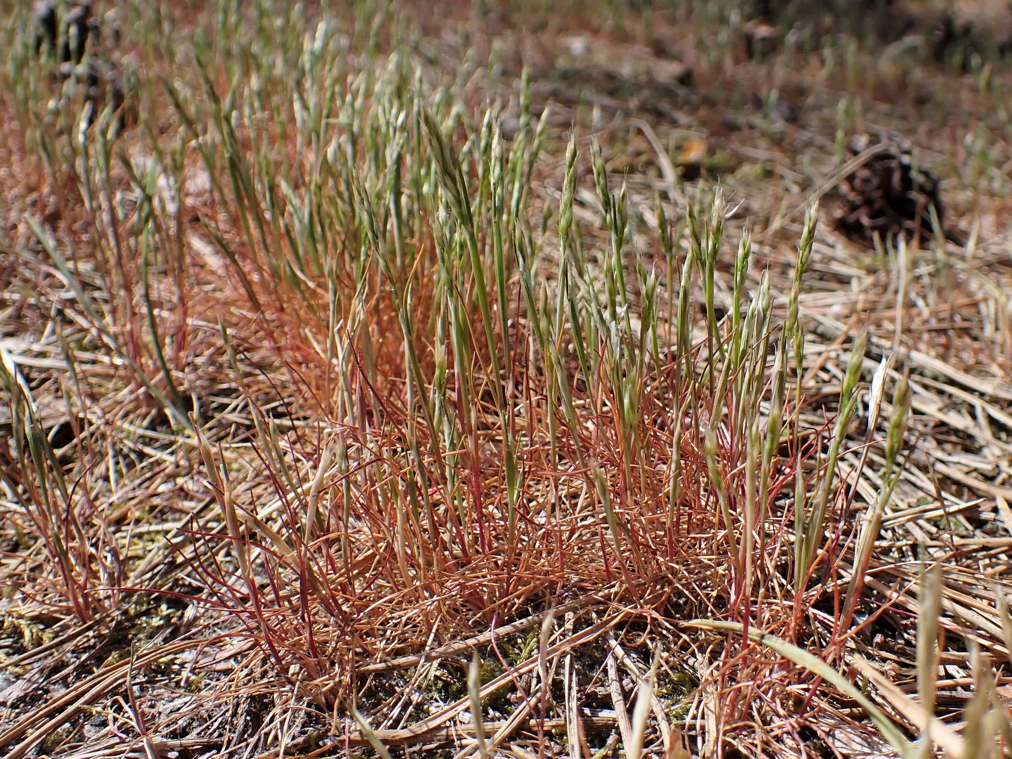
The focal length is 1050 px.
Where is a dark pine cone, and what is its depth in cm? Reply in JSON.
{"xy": [888, 195], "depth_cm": 40.5}
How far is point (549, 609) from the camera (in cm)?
24.0
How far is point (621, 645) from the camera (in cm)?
23.5
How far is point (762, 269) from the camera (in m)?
0.391
